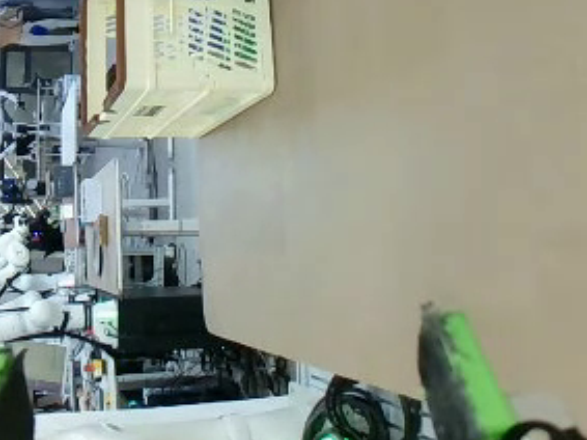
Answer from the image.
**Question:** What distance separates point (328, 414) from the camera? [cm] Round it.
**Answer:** about 98cm

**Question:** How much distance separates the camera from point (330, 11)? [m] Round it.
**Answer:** about 0.85m

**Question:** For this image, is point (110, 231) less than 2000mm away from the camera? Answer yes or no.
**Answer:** no

